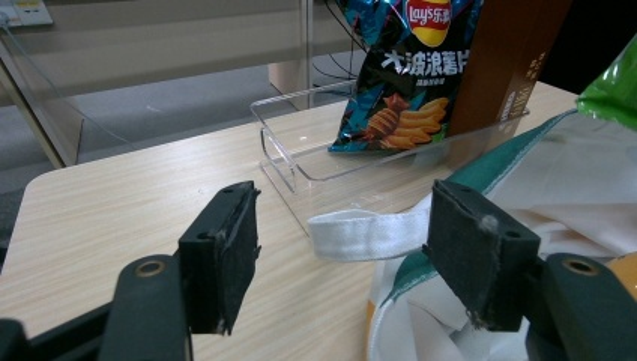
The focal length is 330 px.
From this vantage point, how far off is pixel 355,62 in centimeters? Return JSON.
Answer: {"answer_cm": 201.7}
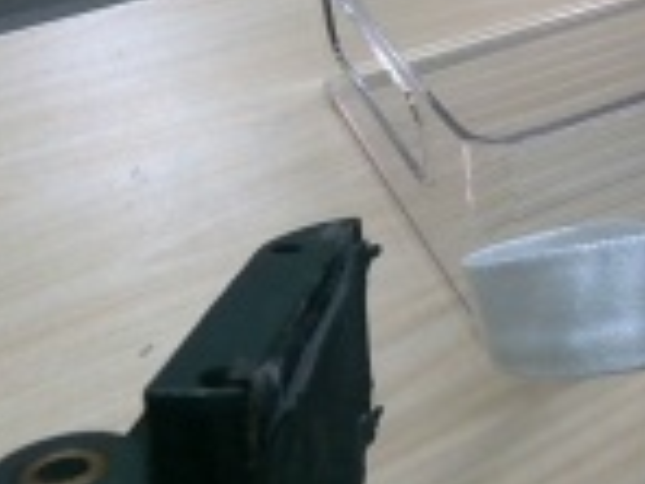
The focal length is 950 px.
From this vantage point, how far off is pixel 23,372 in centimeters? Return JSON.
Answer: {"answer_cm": 30.3}
